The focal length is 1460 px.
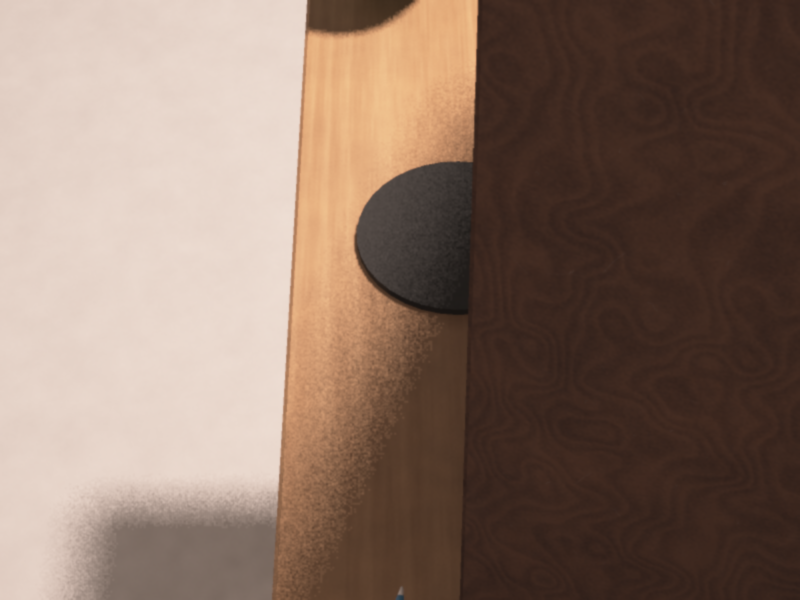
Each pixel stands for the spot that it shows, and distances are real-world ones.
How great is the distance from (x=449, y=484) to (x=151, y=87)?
124.2 cm

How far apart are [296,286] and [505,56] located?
0.363 meters

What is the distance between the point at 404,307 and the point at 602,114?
0.346 m

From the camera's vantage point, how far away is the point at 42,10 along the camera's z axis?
1882 millimetres

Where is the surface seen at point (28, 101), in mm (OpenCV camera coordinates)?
(-451, -241, 1768)

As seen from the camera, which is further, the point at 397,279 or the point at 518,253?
the point at 397,279

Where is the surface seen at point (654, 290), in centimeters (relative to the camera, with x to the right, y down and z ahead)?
(7.0, -0.3, 39.8)

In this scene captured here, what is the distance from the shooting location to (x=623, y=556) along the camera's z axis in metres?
0.502

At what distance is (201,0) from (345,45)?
111.6cm

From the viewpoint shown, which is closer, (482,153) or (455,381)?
(482,153)

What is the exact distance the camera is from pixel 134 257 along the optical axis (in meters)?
1.598

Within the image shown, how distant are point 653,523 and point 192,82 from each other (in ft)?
4.561

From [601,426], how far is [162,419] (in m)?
1.050

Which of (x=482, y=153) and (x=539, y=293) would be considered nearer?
(x=482, y=153)

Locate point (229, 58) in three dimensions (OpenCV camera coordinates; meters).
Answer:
(-0.213, -0.301, 1.814)

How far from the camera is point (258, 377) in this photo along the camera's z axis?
1.488 meters

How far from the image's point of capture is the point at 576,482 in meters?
0.480

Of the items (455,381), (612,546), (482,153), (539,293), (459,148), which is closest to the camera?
(482,153)

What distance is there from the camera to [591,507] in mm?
487

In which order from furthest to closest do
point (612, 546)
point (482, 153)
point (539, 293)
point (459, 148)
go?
point (459, 148)
point (612, 546)
point (539, 293)
point (482, 153)

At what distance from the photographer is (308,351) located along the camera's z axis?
68.1 centimetres

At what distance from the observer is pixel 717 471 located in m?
0.448

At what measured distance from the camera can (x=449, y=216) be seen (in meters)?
0.731
